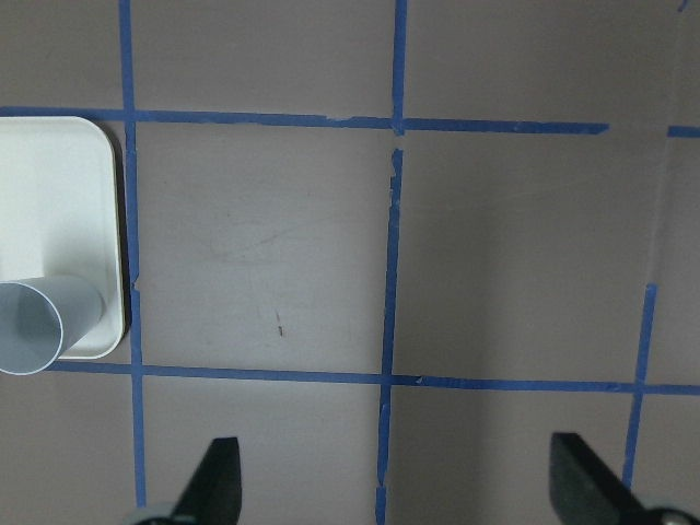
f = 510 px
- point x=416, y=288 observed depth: 18.5 inches
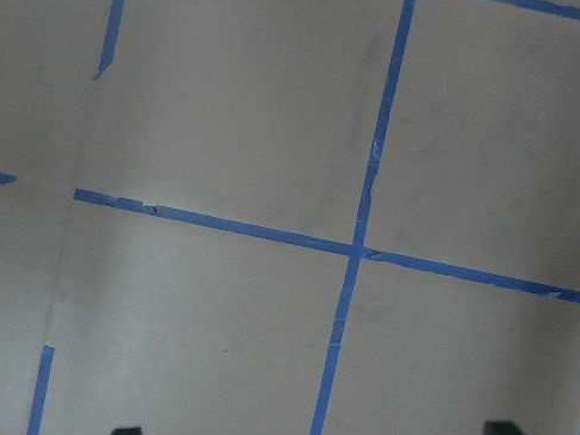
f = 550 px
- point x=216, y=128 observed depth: 18.8 inches
